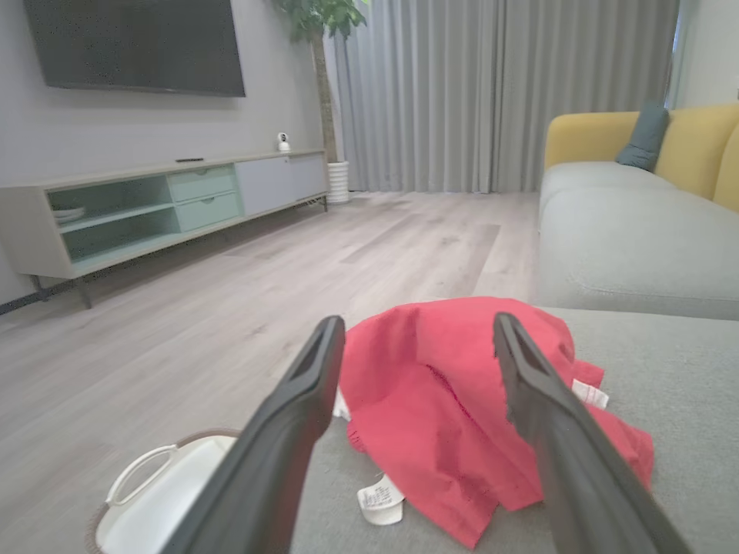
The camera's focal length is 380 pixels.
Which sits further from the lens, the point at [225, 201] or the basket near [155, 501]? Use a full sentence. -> Of the basket near [155, 501] and the point at [225, 201], the more distant from the viewpoint is the point at [225, 201].
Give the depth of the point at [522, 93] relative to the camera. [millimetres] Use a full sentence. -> Relative to the camera, the point at [522, 93] sits at a depth of 3339 millimetres.
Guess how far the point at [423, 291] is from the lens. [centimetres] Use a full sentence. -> In camera coordinates, the point at [423, 291] has a depth of 151.9 centimetres.
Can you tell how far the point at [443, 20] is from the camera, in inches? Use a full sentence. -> The distance between the lens and the point at [443, 20] is 134.6 inches.
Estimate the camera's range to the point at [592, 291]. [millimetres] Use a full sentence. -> From the viewpoint of this photo, the point at [592, 291] is 628 millimetres away.
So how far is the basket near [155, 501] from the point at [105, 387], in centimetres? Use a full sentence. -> The direct distance between the basket near [155, 501] and the point at [105, 387] works out to 66.1 centimetres.
